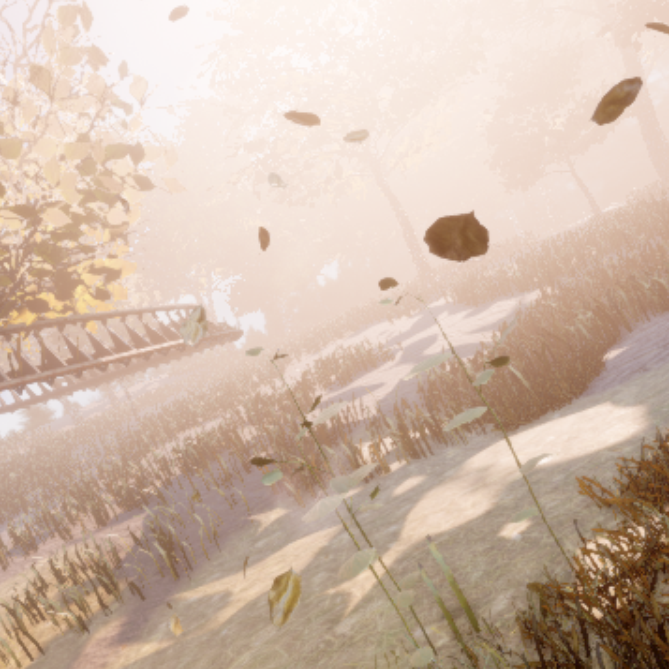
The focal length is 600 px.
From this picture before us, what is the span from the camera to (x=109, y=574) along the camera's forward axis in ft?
46.6

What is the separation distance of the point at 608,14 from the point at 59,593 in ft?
163

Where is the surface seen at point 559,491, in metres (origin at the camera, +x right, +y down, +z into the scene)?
(2.82, 2.01, 7.62)

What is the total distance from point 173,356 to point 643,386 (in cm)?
2609

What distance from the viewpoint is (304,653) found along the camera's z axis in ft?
22.3

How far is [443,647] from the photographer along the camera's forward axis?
5.40 m

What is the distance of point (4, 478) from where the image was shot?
3931 cm

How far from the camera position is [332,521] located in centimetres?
1255

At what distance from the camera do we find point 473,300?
1173 inches

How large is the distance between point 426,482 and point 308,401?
12.6 m

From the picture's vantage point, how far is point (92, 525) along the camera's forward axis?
21.3m

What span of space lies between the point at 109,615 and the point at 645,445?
11802mm

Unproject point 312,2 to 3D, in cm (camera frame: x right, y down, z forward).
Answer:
(-159, -2148, 4036)

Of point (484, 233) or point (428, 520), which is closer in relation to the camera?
point (484, 233)

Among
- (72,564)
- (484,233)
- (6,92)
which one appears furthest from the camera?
(72,564)

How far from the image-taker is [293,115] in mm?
4647

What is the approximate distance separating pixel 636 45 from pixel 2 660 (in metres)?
41.4

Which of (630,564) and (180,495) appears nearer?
(630,564)

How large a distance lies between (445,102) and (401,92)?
13.2 meters

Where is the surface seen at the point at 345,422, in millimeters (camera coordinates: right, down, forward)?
(325, 2951, 19635)

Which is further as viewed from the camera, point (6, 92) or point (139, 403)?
point (139, 403)

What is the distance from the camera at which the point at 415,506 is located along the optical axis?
10.4 meters

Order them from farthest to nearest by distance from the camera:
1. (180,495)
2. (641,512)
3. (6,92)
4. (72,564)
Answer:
(180,495) → (72,564) → (6,92) → (641,512)
